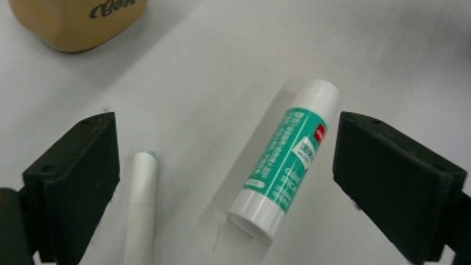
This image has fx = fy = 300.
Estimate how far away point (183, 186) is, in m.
0.161
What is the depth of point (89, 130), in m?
0.082
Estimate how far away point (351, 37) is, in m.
0.235
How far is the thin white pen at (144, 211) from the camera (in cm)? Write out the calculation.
Physical size ~ 1.3 cm
Edge pixels: (128, 210), (155, 212)
Size in pixels = sqrt((155 - 128)**2 + (212 - 210)**2) = 27 px
Distance from the camera = focal length * physical size / size in pixels = 300 * 1.3 / 27 = 14.4 cm
